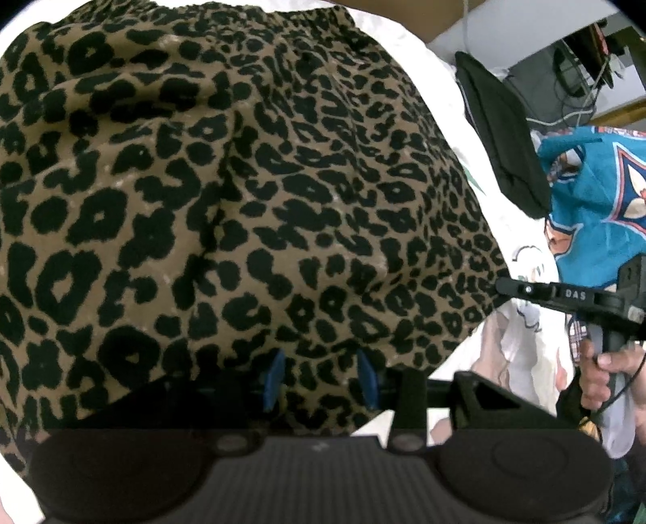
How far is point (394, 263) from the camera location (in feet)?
0.595

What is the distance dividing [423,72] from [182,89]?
0.348 m

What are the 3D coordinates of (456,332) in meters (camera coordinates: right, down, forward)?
(0.109, 0.040, 0.221)

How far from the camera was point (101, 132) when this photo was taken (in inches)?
3.95

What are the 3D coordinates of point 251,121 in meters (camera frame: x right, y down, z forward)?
(-0.042, -0.095, 0.153)

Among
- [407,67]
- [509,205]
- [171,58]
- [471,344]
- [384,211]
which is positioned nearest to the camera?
[171,58]

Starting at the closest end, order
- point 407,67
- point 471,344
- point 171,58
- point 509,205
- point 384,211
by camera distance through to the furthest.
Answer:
point 171,58 < point 384,211 < point 471,344 < point 407,67 < point 509,205

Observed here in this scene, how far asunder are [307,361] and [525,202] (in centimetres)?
43.9

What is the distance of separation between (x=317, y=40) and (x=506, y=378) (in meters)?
0.417

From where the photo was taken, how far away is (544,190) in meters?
0.422

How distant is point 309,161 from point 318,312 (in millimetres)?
95

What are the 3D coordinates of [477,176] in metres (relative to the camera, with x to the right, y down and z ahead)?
(0.197, -0.135, 0.323)

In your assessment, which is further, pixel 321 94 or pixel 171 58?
pixel 321 94

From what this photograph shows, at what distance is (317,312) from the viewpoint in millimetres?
160

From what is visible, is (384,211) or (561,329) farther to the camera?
(561,329)

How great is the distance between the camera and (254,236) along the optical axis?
0.144 meters

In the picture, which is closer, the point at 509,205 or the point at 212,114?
the point at 212,114

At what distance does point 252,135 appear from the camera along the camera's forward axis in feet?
0.512

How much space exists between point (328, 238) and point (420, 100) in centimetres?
22.7

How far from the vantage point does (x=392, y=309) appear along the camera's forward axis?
19.0cm

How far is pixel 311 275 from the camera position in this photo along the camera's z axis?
0.152m

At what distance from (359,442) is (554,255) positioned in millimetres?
608

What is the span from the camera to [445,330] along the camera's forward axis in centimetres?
21.4
